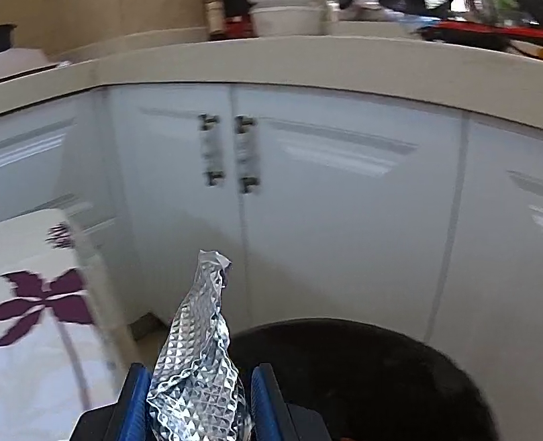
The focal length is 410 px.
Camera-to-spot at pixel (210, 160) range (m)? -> 0.649
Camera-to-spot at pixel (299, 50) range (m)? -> 0.457
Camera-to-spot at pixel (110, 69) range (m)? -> 0.756
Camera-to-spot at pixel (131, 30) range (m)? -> 0.899
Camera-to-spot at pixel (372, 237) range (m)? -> 0.518
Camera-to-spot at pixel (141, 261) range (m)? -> 1.010
